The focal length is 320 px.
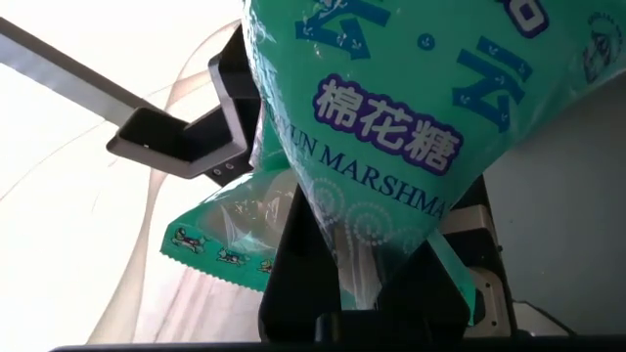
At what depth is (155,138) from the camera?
333 millimetres

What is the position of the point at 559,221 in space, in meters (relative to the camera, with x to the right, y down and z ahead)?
(0.981, 0.184, 1.244)

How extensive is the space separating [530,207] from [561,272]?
0.309 metres

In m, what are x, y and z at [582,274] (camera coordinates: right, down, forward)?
(0.946, 0.348, 1.100)

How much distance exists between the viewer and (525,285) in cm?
123.7

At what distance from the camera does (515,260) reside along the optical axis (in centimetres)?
131.6

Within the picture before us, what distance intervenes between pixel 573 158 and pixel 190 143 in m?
1.558

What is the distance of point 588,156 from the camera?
1.262 metres

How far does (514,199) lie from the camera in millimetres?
1455

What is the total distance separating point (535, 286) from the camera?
120.6cm

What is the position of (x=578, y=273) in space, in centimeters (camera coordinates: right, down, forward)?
(94.1, 34.7, 111.0)

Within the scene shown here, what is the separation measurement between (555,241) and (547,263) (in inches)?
3.71

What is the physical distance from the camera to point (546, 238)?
1262 millimetres

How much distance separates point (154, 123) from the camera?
1.110 ft

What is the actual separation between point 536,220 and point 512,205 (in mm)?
140

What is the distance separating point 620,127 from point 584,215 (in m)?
0.374

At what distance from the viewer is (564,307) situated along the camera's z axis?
3.603 ft
